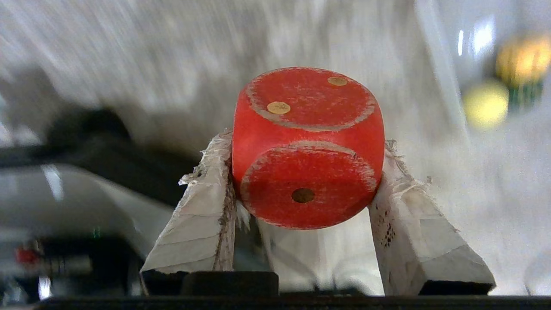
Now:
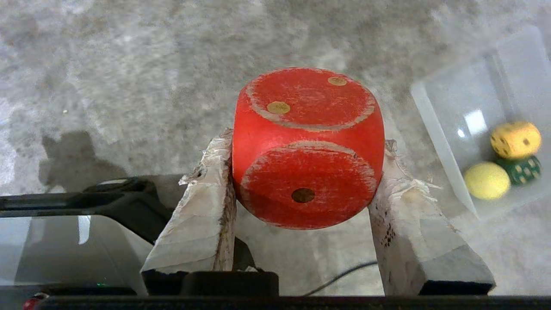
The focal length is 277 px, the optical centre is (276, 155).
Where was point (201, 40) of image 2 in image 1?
out of view
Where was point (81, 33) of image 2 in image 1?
out of view
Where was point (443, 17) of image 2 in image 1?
out of view
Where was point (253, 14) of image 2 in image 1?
out of view
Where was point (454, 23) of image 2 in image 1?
out of view
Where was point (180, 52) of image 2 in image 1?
out of view
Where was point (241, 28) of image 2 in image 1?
out of view
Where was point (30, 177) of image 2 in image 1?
out of view
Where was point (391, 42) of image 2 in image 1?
out of view
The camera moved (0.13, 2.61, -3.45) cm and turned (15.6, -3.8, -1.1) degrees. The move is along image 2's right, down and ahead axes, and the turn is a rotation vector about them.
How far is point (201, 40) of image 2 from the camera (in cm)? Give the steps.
Match in image 1: out of view, so can't triangulate
Depth by eye ≈ 51.2 cm
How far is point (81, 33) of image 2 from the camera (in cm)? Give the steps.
Match in image 1: out of view, so can't triangulate
Depth by eye ≈ 52.5 cm
